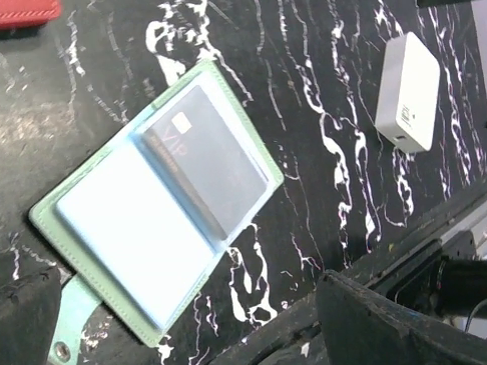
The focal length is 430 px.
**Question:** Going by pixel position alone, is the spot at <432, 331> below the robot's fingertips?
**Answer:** yes

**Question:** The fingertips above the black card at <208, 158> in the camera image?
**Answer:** no

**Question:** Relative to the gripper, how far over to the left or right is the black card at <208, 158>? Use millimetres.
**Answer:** 12 mm right

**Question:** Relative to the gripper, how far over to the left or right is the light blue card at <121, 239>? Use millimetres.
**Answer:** 36 mm left

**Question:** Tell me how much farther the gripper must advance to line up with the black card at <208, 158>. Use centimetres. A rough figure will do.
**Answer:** 12 cm

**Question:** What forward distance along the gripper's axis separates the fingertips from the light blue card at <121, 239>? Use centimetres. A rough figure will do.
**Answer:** 6 cm

